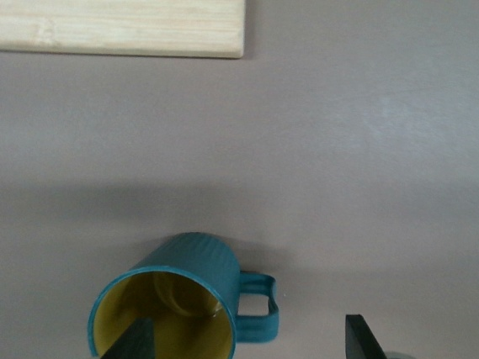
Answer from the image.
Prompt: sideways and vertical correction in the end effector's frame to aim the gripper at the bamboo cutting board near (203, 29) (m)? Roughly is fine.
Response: 0.04 metres to the left; 0.18 metres up

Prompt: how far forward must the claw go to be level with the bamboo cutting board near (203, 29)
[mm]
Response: About 89 millimetres

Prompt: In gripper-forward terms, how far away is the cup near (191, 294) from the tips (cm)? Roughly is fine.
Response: About 10 centimetres

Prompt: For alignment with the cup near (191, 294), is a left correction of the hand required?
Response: Yes

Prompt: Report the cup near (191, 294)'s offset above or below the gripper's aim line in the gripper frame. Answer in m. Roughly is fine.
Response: 0.03 metres down

